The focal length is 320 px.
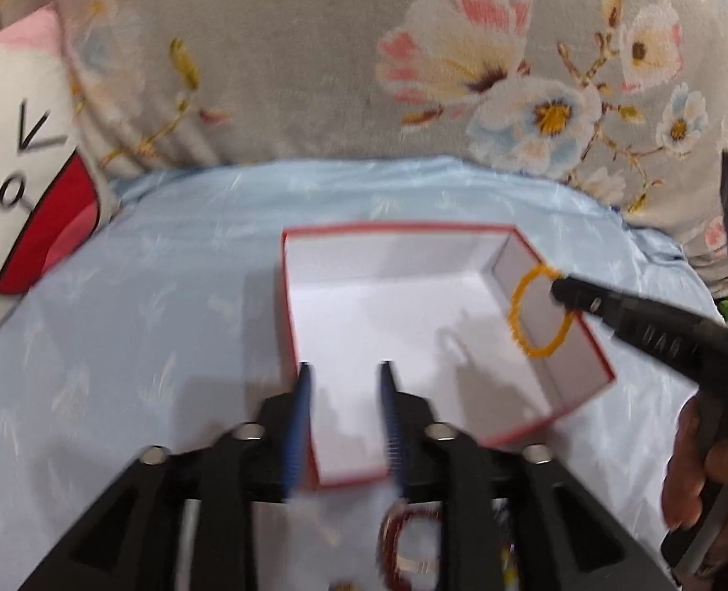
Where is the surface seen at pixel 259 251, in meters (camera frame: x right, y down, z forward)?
(-0.102, -0.043, 0.302)

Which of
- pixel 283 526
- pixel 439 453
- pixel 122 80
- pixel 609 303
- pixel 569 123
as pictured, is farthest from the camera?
pixel 569 123

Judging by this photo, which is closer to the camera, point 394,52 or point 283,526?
point 283,526

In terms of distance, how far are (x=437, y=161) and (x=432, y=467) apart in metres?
0.431

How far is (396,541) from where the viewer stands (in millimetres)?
157

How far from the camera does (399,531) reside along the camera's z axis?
0.531 feet

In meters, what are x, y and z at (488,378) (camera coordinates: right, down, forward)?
(0.104, 0.069, 0.251)

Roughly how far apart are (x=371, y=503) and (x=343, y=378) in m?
0.094

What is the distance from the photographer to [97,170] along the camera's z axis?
0.288 metres

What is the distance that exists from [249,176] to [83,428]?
0.332m

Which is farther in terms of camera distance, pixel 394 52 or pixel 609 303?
pixel 394 52

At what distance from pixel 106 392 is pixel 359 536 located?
20.8cm

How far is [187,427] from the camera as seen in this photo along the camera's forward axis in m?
0.184

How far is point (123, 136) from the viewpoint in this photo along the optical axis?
30.8cm

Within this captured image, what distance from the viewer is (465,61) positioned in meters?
0.291

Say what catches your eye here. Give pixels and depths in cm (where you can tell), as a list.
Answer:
- yellow bead bracelet (541, 310)
- dark red bead bracelet (410, 557)
- cat-face pillow (3, 198)
- grey floral blanket (344, 51): 27.6 cm
- blue sheet (134, 313): 23.5 cm

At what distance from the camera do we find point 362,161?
0.412 m

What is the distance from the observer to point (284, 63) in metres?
0.280
